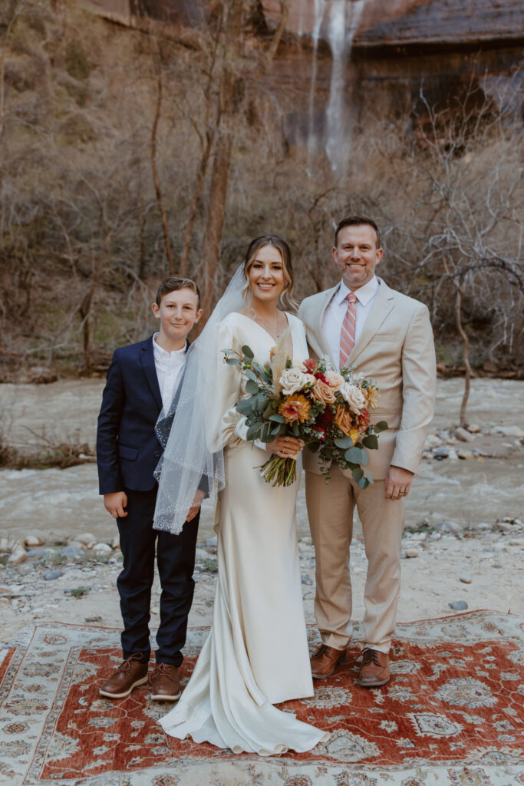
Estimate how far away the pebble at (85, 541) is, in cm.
652.7
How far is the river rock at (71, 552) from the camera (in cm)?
603.5
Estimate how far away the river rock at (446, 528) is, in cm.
675.4
